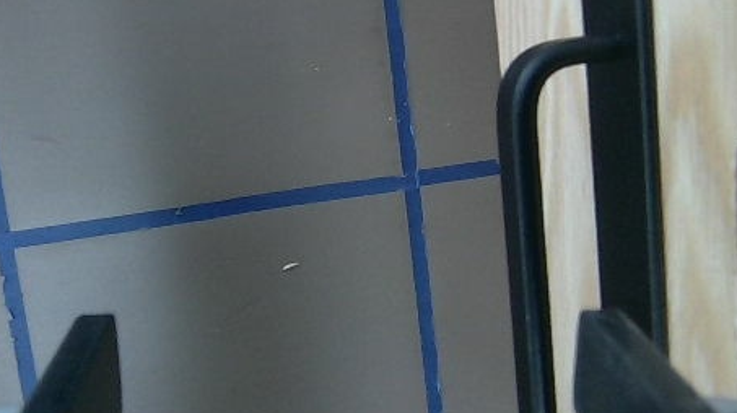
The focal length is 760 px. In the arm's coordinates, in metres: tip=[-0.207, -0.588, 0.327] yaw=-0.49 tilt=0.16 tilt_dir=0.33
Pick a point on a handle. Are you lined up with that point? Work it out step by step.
Handle: pixel (539, 249)
Where the gripper would land: (268, 168)
Offset right in the picture ≈ 0.054 m
Offset up in the picture ≈ 0.009 m (measured in the arm's xy plane; from this camera angle, the point appears below the landing spot)
Picture right, in the arm's axes = (cos(yaw), sin(yaw)) = (cos(-0.49), sin(-0.49)) = (0.882, -0.471)
Picture up, in the arm's axes = (-sin(yaw), cos(yaw)) = (0.471, 0.882)
Move = offset right * picture right + offset up * picture up = 0.054 * (0.882, -0.471) + 0.009 * (0.471, 0.882) = (0.052, -0.017) m
Target = tip + move = (-0.207, -0.588) + (0.052, -0.017) = (-0.155, -0.605) m
Distance to move = sqrt(0.052^2 + (-0.017)^2) = 0.055 m
Lined up (within 0.02 m)? 0.055 >= 0.02, so no
